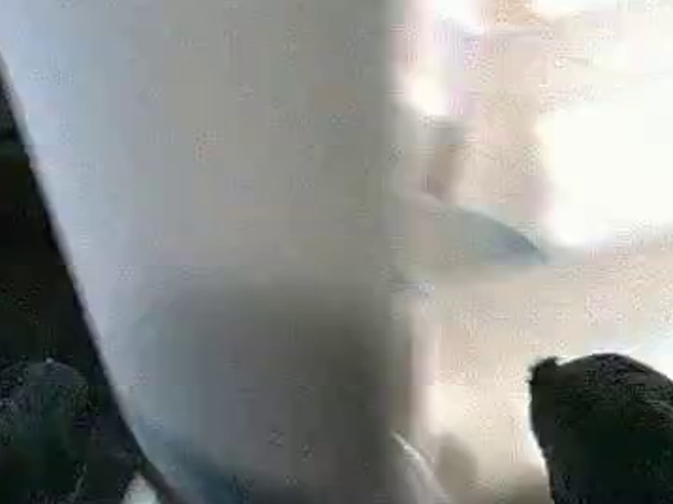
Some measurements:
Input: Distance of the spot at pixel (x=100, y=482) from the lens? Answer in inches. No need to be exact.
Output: 8 inches
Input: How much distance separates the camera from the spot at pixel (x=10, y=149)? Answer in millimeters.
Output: 342 millimeters
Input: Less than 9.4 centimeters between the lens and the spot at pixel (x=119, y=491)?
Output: no
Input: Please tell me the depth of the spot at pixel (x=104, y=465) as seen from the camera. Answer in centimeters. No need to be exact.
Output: 21 centimeters
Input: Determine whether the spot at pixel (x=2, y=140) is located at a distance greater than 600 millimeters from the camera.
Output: no
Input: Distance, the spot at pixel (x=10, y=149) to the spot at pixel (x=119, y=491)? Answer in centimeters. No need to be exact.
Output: 20 centimeters
